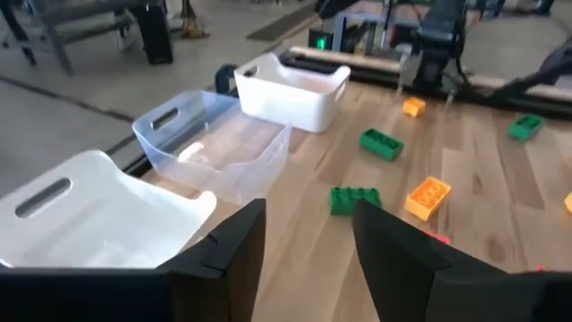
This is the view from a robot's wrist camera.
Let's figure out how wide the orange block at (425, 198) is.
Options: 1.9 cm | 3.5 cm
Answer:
3.5 cm
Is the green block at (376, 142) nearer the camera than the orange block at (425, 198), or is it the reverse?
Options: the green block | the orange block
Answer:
the orange block
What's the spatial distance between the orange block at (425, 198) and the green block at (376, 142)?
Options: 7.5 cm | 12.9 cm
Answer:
12.9 cm
